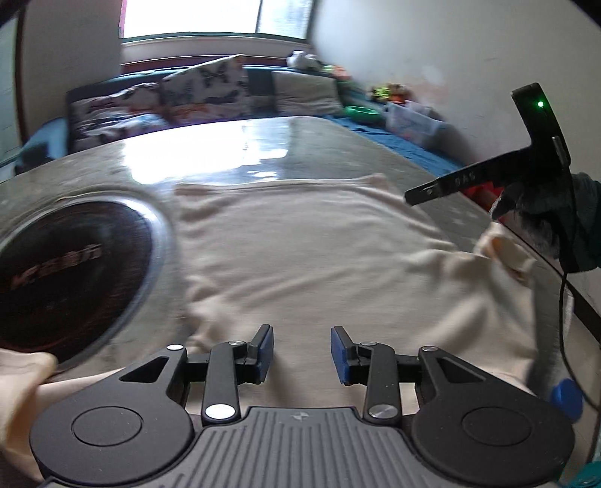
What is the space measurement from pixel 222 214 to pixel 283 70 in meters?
2.165

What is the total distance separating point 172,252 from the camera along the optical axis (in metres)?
0.211

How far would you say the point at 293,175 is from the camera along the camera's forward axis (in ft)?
1.151

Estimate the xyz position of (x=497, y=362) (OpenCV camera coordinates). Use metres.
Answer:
(0.159, 0.080, 0.173)

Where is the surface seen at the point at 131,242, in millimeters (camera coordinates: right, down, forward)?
(-153, -19, 217)

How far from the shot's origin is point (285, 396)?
0.137 meters

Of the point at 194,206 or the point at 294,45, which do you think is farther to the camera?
the point at 294,45

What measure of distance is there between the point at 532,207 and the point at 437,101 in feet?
6.724

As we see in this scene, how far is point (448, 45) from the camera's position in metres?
1.343

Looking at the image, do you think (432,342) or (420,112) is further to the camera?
(420,112)

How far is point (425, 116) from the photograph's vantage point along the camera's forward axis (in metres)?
1.572

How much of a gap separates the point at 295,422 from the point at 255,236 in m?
0.195

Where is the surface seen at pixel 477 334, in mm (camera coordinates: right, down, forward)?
(141, 57, 186)

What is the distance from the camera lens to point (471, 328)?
18.8 centimetres

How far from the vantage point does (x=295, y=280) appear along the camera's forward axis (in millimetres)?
207

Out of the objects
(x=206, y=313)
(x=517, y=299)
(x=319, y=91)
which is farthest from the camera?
(x=319, y=91)

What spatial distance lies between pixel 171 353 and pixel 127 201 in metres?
0.252

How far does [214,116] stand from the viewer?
5.157 ft

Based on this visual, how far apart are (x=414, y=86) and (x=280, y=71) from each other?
3.471 feet

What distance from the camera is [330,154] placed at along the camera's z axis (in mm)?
439

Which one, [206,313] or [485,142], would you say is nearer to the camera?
[206,313]

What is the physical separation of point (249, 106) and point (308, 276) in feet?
6.324

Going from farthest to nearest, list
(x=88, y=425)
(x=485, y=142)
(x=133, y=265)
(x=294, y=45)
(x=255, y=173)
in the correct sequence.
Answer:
(x=294, y=45) > (x=485, y=142) > (x=255, y=173) > (x=133, y=265) > (x=88, y=425)
